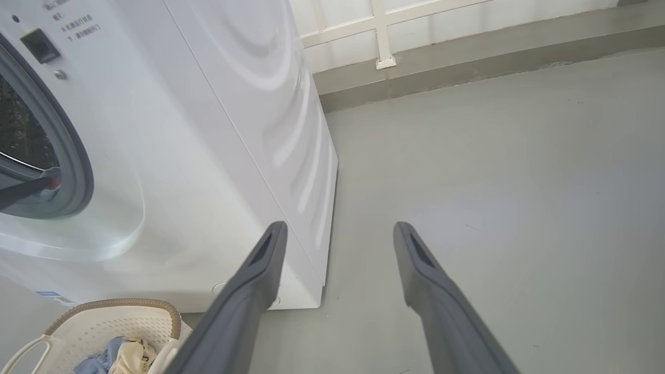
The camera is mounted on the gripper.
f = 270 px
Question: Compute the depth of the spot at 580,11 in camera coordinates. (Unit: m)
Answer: 0.851 m.

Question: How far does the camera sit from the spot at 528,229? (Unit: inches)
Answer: 17.5 in.

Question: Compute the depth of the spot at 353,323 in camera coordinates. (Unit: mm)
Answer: 416 mm.

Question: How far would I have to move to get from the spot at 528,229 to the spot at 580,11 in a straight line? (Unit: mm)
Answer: 924 mm.

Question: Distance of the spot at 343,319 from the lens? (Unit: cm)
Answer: 42.5 cm.

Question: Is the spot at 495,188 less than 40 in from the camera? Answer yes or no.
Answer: Yes.

